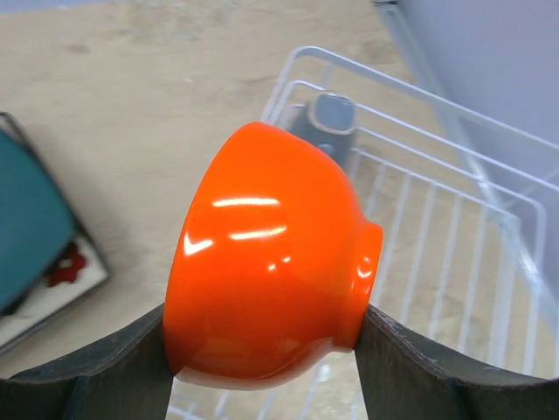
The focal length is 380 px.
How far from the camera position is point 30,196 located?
316 mm

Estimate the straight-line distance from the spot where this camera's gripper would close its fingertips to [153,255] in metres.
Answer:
0.252

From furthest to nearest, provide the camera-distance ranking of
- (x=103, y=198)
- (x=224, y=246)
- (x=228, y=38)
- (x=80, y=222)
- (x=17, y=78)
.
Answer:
(x=228, y=38) > (x=17, y=78) > (x=103, y=198) > (x=80, y=222) > (x=224, y=246)

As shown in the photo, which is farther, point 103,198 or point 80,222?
point 103,198

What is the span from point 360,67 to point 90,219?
29.7 centimetres

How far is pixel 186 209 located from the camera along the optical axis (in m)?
0.391

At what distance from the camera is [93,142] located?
40.2 cm

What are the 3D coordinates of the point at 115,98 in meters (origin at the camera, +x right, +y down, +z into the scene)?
(-0.186, -0.126, 0.427)

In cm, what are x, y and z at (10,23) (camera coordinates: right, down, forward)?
(-32.0, -22.1, 44.2)

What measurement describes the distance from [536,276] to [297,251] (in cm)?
43.0

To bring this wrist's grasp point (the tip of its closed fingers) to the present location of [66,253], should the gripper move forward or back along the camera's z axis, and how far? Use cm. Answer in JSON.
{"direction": "forward", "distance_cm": 16.9}

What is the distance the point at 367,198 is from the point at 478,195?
0.142 metres

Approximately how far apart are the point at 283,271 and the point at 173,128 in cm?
35.3

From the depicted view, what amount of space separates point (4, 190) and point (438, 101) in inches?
15.36

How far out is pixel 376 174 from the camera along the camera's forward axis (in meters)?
0.442

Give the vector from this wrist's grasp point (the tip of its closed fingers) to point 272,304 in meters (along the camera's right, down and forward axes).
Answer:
(0.003, -0.011, -0.036)

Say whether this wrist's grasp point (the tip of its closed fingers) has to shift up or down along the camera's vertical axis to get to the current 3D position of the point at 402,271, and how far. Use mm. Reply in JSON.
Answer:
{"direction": "down", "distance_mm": 27}

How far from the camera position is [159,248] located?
371 mm

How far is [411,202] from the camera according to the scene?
1.430ft

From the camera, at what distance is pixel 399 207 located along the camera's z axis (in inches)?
16.95

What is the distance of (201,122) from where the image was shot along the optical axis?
0.432m

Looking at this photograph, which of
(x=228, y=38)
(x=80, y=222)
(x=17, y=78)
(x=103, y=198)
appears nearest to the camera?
(x=80, y=222)

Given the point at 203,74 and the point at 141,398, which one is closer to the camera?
the point at 141,398

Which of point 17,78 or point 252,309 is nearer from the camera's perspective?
point 252,309

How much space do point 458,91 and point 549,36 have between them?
0.137 m

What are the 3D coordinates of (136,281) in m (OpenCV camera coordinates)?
(-0.136, 0.068, 0.356)

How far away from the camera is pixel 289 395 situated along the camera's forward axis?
33.8cm
